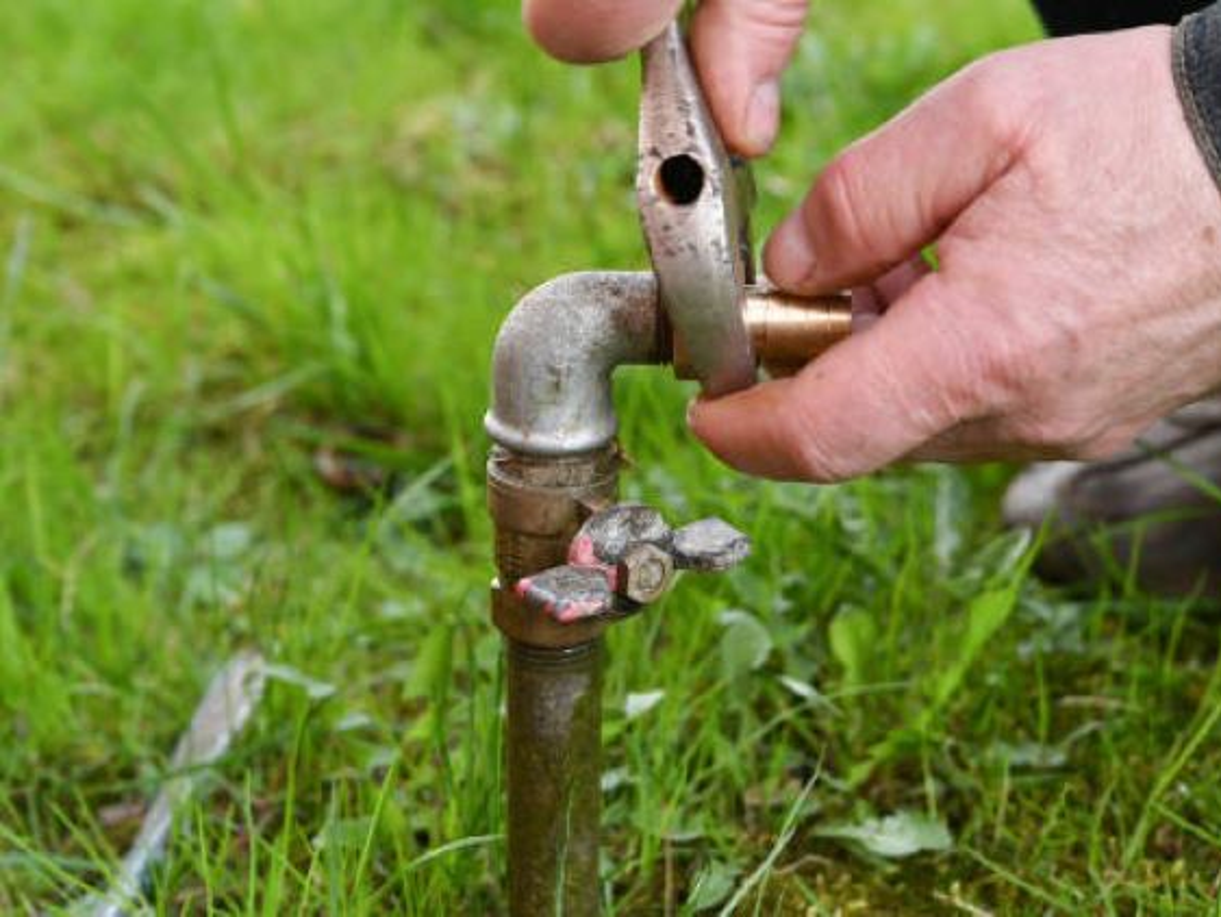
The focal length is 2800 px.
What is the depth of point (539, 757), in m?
0.534
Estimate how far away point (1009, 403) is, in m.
0.515
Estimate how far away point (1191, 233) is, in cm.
51.2
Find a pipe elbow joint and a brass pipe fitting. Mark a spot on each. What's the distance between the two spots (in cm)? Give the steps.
Pipe elbow joint: at (570, 359), depth ≈ 50.7 cm
Brass pipe fitting: at (785, 329), depth ≈ 51.9 cm
Gap across the image ≈ 3.9 cm
Depth gap = 51.9 - 50.7 = 1.2 cm
Total distance = √(gap across the image² + depth gap²) = √(3.9² + 1.2²) = 4.1 cm
